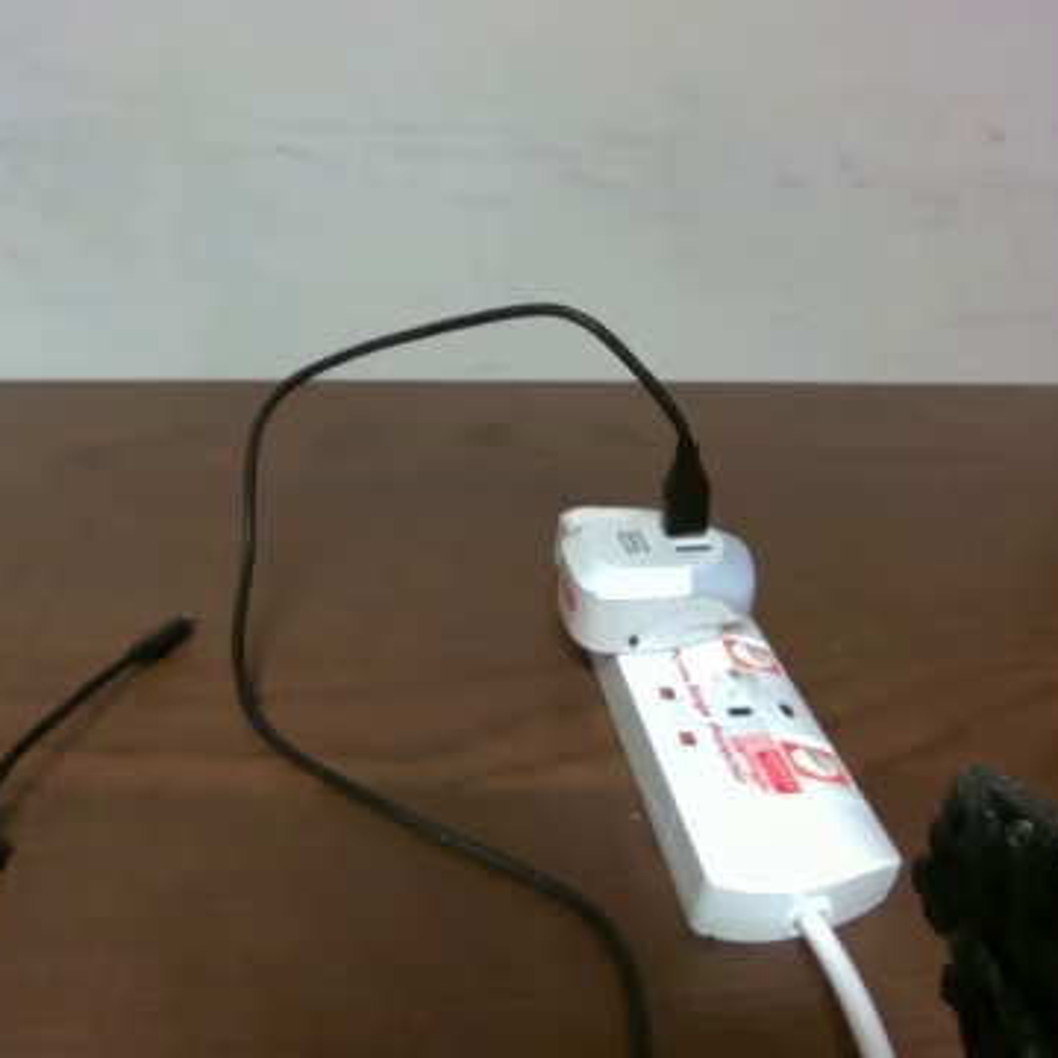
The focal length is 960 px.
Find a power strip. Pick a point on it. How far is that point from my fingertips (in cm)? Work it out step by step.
Where the fingertips would meet: at (429, 875), depth ~ 9.5 cm
Power strip: at (771, 836), depth ~ 27.4 cm
Forward = object depth - fingertip depth = 27.4 - 9.5 = 17.9 cm
Right of the fingertips ~ 9.8 cm
Down from the fingertips ~ 5.5 cm
Distance = sqrt(forward**2 + right**2 + down**2) = sqrt(17.9**2 + 9.8**2 + 5.5**2) = 21.1 cm
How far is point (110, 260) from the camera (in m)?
0.558
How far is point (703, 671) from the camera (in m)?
0.332
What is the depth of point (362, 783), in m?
0.323
